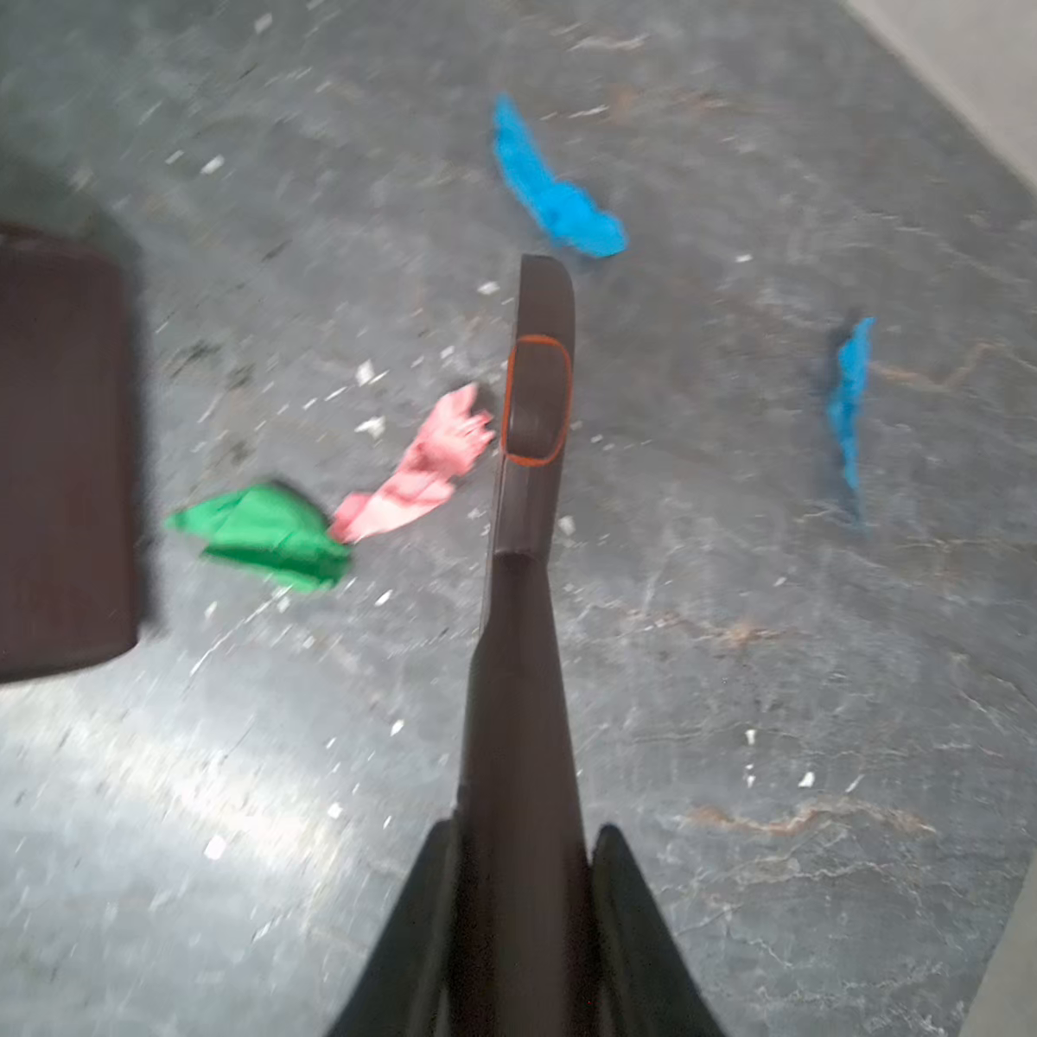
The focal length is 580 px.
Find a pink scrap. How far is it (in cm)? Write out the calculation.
Pixel: (454, 434)
Endpoints: (355, 541), (479, 412)
Apparent span = √((479 − 355)² + (541 − 412)²) = 179 px
True span ≈ 8.7 cm
Depth = focal length × true span / apparent span = 580 × 8.7 / 179 = 28.2 cm
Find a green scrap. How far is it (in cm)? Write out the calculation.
Pixel: (264, 527)
Endpoints: (196, 505), (349, 559)
Apparent span = √((349 − 196)² + (559 − 505)²) = 162 px
True span ≈ 7.4 cm
Depth = focal length × true span / apparent span = 580 × 7.4 / 162 = 26.5 cm
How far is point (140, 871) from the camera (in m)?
0.269
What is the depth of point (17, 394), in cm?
25.4
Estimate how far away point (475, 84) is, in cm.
29.9
